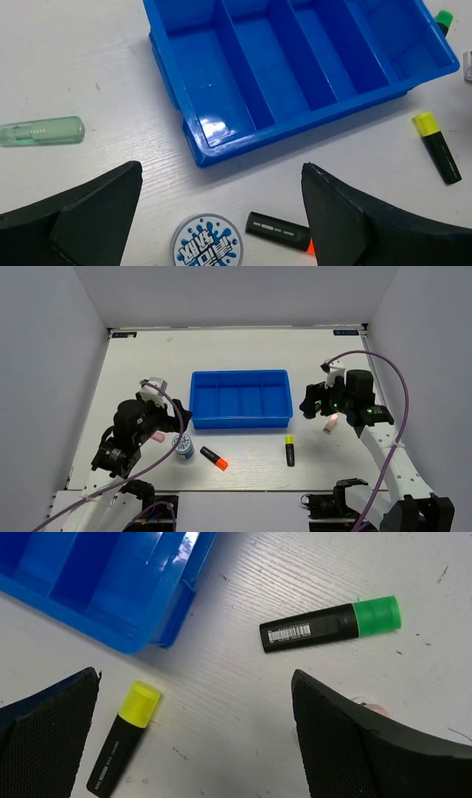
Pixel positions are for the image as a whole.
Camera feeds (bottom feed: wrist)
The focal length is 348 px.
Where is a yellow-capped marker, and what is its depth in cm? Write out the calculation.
Location: (123, 739)
Opposite edges: (95, 794), (150, 685)
Apparent span = √((150 - 95)² + (794 - 685)²) = 122 px
Real span ≈ 10.5 cm
Depth = focal length × real span / apparent span = 348 × 10.5 / 122 = 30.0 cm
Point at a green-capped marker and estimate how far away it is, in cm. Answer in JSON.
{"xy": [332, 624], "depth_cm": 26.3}
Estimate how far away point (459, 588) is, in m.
0.26
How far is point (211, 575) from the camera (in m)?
0.30
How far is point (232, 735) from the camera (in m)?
0.29
